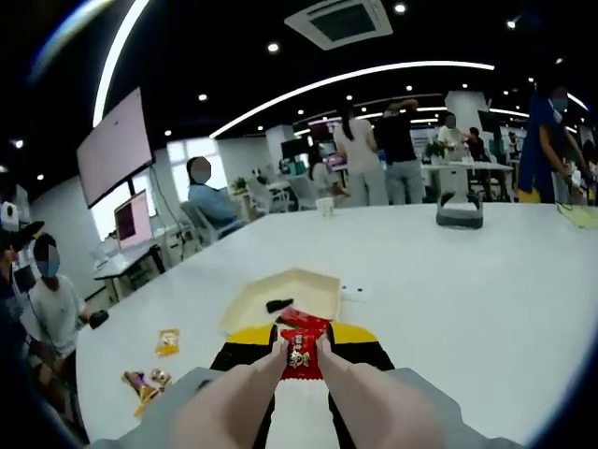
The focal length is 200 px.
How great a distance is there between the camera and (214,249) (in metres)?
0.780

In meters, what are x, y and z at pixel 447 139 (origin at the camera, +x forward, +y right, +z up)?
(2.636, 2.669, 1.693)

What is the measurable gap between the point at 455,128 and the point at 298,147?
314.5 centimetres

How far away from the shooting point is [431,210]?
25.45 inches

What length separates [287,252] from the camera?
23.21 inches

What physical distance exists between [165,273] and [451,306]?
86.9 centimetres

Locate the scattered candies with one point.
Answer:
(141, 381)

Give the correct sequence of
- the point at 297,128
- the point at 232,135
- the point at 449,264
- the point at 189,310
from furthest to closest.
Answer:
the point at 297,128
the point at 232,135
the point at 189,310
the point at 449,264

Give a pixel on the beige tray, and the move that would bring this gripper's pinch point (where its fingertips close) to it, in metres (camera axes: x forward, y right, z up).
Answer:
[280,295], offset (0.247, -0.054, -0.070)

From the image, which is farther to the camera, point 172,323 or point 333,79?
point 333,79

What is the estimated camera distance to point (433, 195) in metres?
2.345

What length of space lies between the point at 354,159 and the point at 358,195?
349 millimetres

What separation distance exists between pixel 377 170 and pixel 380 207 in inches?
42.97

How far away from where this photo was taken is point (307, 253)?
54.8 cm

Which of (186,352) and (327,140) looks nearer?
(186,352)

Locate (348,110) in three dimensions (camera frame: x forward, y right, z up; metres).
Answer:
(1.587, 0.441, 1.143)

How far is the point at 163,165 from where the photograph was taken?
3.825m

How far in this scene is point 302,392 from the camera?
0.180m

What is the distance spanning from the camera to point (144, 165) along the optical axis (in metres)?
0.536
